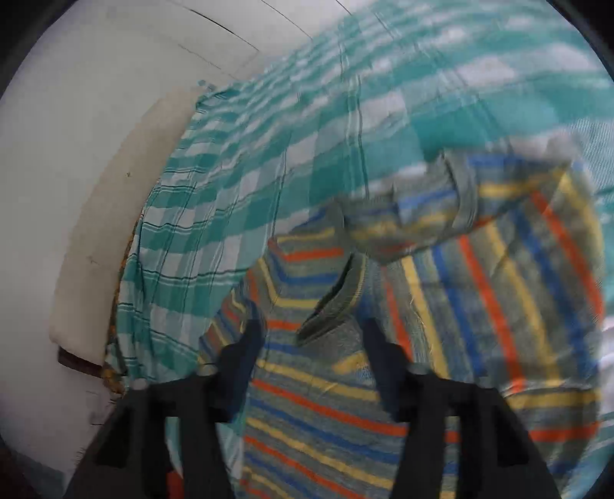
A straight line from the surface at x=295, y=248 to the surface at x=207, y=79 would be 1939 mm long.
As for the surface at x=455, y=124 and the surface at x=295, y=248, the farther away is the surface at x=295, y=248.
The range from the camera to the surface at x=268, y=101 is 666 mm.
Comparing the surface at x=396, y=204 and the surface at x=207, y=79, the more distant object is the surface at x=207, y=79.
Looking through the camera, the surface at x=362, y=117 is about 283 mm away.
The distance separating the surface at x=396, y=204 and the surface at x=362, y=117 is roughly 172 mm.
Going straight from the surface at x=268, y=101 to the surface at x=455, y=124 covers 702 mm.
